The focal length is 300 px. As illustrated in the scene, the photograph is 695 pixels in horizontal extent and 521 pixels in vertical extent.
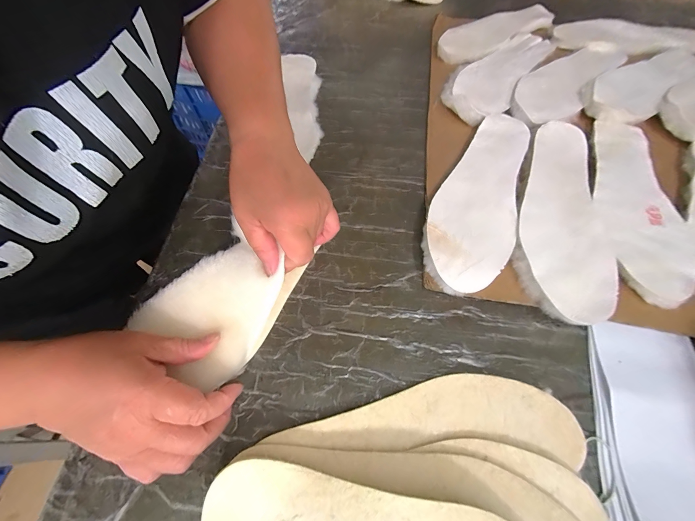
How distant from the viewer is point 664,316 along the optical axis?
0.971 feet

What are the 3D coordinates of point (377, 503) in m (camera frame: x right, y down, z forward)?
(0.019, 0.156, 0.192)

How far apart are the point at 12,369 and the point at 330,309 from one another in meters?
0.228

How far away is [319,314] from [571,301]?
0.786 ft

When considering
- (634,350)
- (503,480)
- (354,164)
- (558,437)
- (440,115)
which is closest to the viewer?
(503,480)

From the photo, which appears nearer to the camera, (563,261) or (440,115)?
(563,261)

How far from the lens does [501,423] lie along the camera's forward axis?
25.1cm

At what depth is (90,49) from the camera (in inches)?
7.17

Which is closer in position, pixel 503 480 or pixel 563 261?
pixel 503 480

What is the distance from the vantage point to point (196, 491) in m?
0.226

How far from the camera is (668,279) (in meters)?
0.296

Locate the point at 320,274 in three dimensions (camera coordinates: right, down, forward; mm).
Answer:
(-30, 15, 325)

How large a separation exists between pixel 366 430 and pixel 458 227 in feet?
0.720

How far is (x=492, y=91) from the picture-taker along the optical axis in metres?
0.446

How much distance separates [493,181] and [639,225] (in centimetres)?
16.1

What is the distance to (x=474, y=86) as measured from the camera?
435 millimetres

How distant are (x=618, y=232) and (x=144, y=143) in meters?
0.472

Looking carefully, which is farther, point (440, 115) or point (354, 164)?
point (440, 115)

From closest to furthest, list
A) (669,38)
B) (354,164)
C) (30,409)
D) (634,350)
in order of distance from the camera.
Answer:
(30,409)
(634,350)
(354,164)
(669,38)

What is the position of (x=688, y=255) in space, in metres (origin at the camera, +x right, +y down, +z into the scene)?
(0.355, -0.005, 0.311)

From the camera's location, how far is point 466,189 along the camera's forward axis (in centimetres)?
35.2

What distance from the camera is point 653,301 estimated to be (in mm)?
294

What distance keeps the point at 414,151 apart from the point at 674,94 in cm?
40.6
